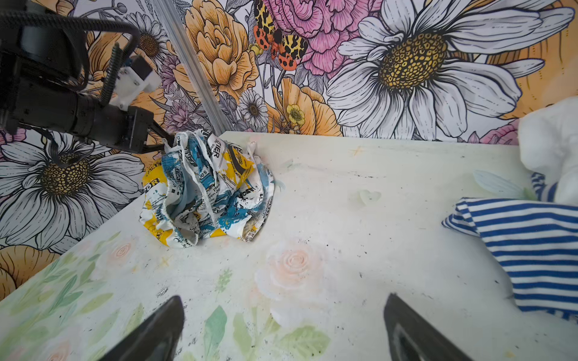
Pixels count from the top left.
remaining stroke from the jaw tips to the cloth at (209, 187): 24 centimetres
the cloth at (209, 187) side-to-side offset relative to the gripper: 12 centimetres to the left
